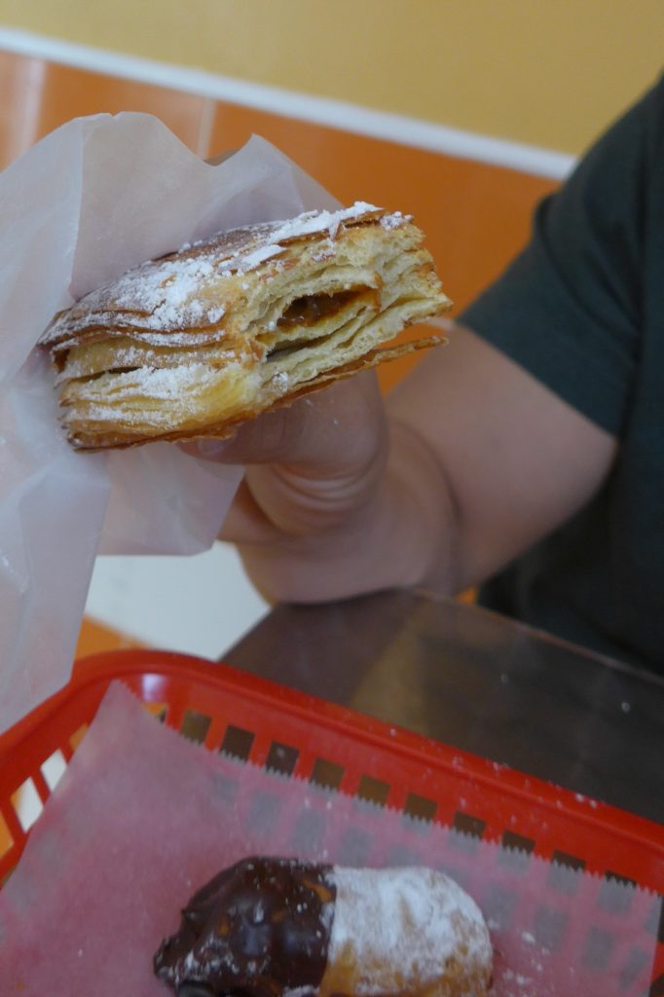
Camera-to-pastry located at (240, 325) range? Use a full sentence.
The pastry located at (240, 325) has a depth from the camera of 32.8 cm.
